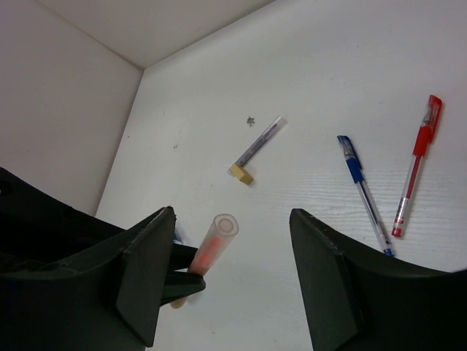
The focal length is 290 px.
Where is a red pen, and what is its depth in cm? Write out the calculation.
Location: (427, 131)
Edge pixels: (394, 236), (437, 97)
Size in the image = sqrt((437 - 394)**2 + (236 - 97)**2) = 145 px
Actual size ~ 14.8 cm
Depth = focal length * actual size / size in the image = 290 * 14.8 / 145 = 29.6 cm
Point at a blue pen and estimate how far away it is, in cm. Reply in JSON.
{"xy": [352, 161], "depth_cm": 32.2}
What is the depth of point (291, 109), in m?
0.421
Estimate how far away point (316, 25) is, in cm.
44.7
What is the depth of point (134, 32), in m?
0.727
